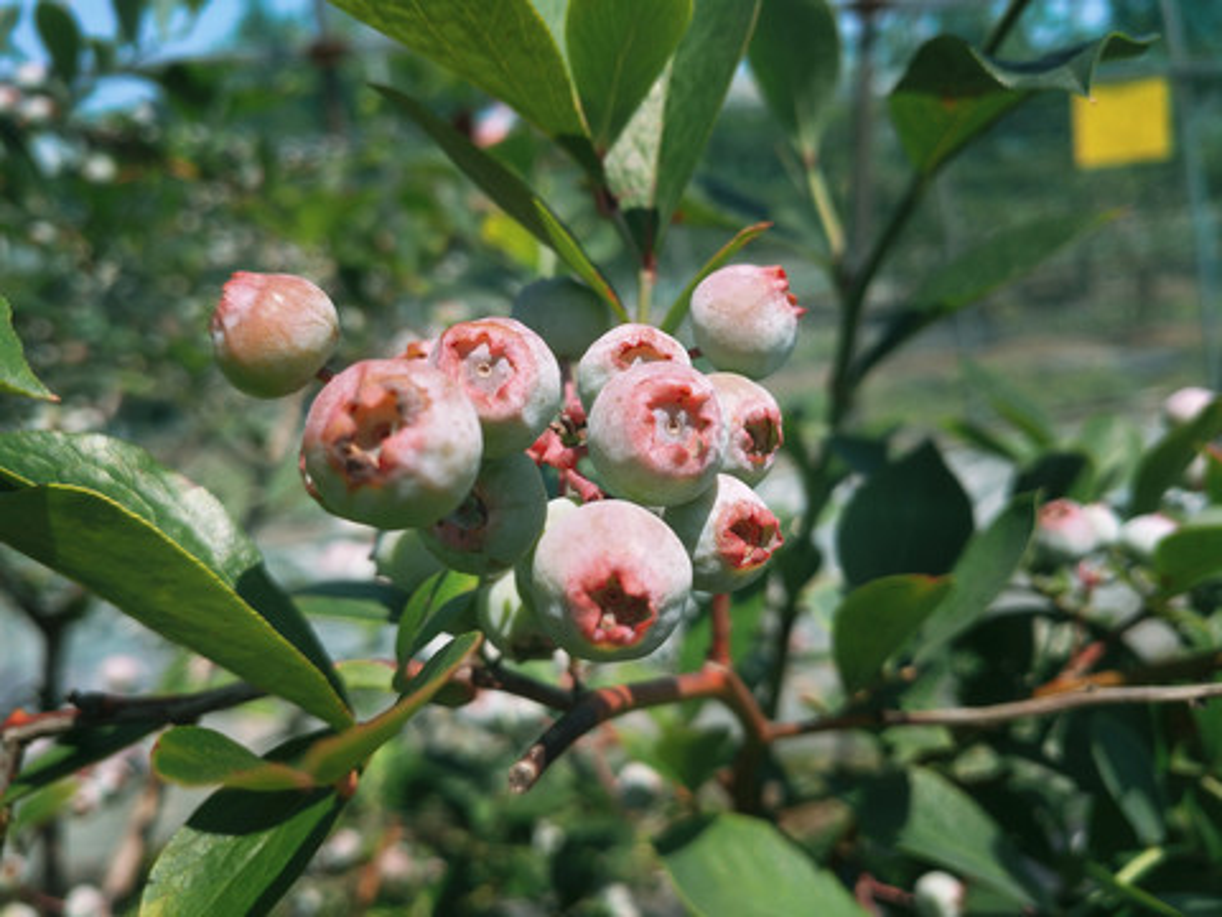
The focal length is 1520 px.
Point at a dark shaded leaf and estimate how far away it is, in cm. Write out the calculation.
Location: (905, 520)
Edge pixels: (843, 569), (955, 480)
Size in pixels = sqrt((955 - 843)^2 + (569 - 480)^2) = 143 px
True size ≈ 1.7 cm
Distance = focal length * true size / size in pixels = 1520 * 1.7 / 143 = 18.1 cm
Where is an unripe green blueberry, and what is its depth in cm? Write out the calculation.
Location: (390, 444)
Edge pixels: (301, 452), (479, 436)
Size in pixels = sqrt((479 - 301)^2 + (452 - 436)^2) = 179 px
True size ≈ 1.4 cm
Distance = focal length * true size / size in pixels = 1520 * 1.4 / 179 = 11.9 cm
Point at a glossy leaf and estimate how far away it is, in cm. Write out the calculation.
Location: (981, 90)
Edge pixels: (892, 120), (1146, 42)
Size in pixels = sqrt((1146 - 892)^2 + (120 - 42)^2) = 266 px
True size ≈ 2.9 cm
Distance = focal length * true size / size in pixels = 1520 * 2.9 / 266 = 16.6 cm
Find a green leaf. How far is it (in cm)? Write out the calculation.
Location: (978, 276)
Edge pixels: (854, 368), (1116, 212)
Size in pixels = sqrt((1116 - 854)^2 + (368 - 212)^2) = 305 px
True size ≈ 3.8 cm
Distance = focal length * true size / size in pixels = 1520 * 3.8 / 305 = 18.9 cm
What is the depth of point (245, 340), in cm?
12.7
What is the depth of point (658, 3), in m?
0.14
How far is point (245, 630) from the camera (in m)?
0.12
